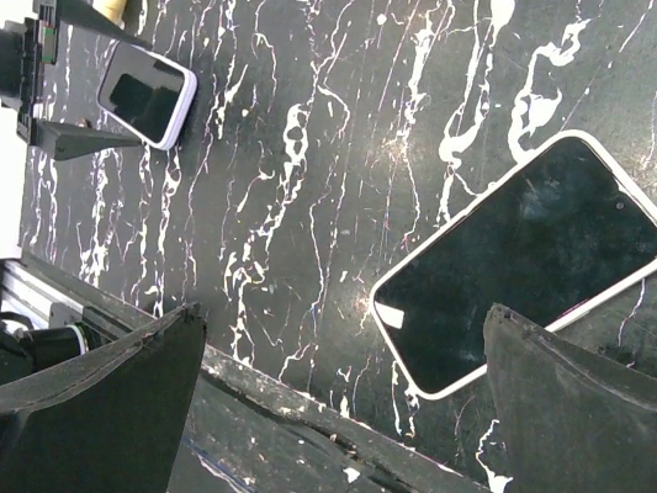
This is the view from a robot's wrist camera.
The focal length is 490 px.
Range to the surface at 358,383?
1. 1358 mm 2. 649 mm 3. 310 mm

3. 310 mm

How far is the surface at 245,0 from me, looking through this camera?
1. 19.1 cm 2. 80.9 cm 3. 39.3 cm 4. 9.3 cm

3. 39.3 cm

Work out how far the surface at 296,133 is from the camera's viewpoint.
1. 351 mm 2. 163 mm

1. 351 mm

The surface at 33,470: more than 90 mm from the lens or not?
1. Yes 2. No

2. No

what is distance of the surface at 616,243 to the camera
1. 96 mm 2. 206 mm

2. 206 mm

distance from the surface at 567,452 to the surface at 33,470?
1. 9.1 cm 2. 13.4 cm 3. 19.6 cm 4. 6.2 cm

1. 9.1 cm

